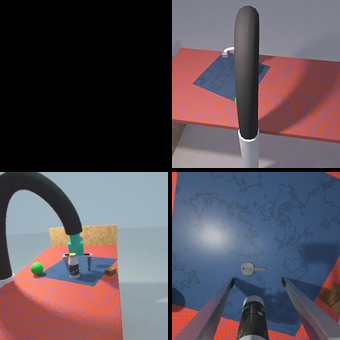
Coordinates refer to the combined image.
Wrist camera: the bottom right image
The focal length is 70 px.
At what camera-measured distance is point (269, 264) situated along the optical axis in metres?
0.139

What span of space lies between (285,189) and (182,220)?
0.185 metres

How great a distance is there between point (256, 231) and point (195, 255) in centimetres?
12.6

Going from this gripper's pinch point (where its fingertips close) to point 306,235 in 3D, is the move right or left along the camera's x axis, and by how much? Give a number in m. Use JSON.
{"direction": "right", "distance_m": 0.090}

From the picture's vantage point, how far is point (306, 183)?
11.5 centimetres

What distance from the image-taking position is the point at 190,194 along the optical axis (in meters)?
0.117

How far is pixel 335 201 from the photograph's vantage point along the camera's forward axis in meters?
0.120

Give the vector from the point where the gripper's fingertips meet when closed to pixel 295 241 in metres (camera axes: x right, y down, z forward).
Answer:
(0.069, -0.076, -0.010)

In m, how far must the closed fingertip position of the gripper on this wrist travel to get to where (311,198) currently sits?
0.173

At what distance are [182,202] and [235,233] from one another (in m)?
0.100

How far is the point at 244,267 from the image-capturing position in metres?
0.136

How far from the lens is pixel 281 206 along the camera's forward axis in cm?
12.1

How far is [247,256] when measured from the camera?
13.6cm

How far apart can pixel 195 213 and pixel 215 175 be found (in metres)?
0.069

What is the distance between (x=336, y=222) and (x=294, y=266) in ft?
0.353

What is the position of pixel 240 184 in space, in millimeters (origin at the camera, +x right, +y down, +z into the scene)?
(-25, -117, 115)

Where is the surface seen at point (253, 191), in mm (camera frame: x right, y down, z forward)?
(-4, -108, 116)

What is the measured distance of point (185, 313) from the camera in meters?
0.158

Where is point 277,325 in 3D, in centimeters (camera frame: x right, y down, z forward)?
(5.0, 16.6, 16.6)

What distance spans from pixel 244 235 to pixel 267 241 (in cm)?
4.3

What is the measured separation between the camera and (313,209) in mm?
122
